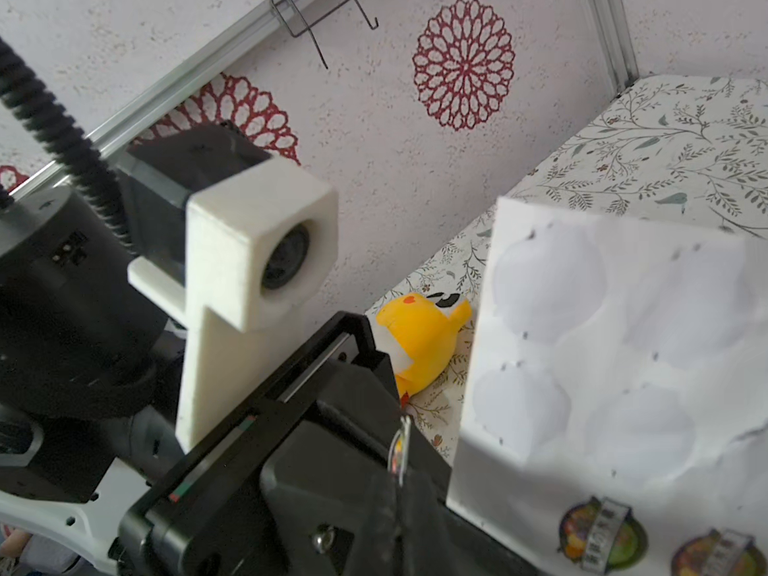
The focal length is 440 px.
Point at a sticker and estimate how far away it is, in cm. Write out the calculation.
Position in the image: (602, 535)
Opposite edges: (566, 555), (634, 519)
Size in pixels = sqrt((634 - 566)^2 + (555 - 519)^2) = 77 px
Real size: about 2.0 cm
Distance from the camera = focal length * real size / size in pixels = 440 * 2.0 / 77 = 11.4 cm
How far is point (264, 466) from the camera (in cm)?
12.5
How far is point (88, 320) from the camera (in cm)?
14.7
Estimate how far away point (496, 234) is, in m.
0.091
